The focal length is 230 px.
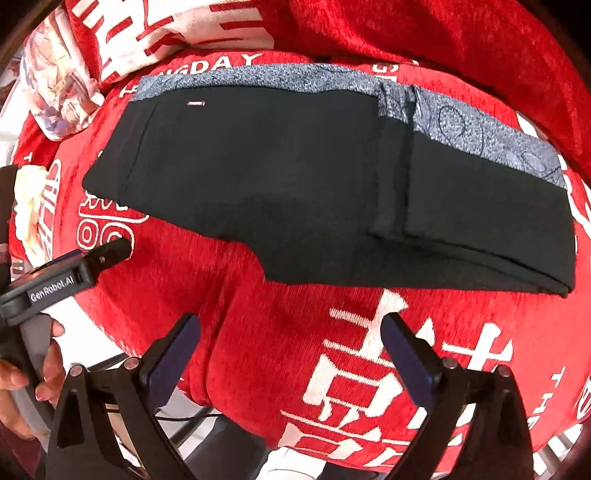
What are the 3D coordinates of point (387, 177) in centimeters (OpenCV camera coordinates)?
(7.0, -5.4, 14.7)

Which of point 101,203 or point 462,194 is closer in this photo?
point 462,194

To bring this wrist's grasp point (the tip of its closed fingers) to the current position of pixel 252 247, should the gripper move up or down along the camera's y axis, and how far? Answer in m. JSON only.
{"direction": "up", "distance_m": 0.039}

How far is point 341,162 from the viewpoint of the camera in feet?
0.515

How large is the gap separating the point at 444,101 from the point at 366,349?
0.216m

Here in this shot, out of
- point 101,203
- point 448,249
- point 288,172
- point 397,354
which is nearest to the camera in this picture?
point 397,354

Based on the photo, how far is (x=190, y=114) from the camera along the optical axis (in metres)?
0.191

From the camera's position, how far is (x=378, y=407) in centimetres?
14.4

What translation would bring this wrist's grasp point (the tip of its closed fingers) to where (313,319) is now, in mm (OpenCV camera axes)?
(16, 15, 33)

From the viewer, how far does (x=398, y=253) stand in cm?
14.0

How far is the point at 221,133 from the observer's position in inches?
7.23

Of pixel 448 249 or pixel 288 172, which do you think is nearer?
pixel 448 249

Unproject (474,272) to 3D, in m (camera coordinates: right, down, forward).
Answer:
(0.133, 0.015, 0.123)

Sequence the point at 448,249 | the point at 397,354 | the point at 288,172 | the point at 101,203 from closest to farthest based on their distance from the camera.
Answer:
the point at 397,354 → the point at 448,249 → the point at 288,172 → the point at 101,203

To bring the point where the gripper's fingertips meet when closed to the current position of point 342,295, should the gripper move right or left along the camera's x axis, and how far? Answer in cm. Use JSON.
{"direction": "right", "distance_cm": 3.7}

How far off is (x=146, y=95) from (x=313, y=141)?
0.806 ft

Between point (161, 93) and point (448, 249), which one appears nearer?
point (448, 249)

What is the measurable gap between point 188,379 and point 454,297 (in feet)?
0.846

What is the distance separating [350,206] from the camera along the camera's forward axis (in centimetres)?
15.0

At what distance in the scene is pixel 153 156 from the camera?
0.192 metres

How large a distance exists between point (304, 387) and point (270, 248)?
115mm

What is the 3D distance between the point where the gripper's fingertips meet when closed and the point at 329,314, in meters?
0.043

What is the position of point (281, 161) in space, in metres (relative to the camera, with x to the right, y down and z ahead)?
(-0.007, -0.070, 0.168)

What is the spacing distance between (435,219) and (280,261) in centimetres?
11.5

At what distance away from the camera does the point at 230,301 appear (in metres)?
0.183

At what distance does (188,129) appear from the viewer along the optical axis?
0.189 m

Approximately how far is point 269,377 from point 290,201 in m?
0.141
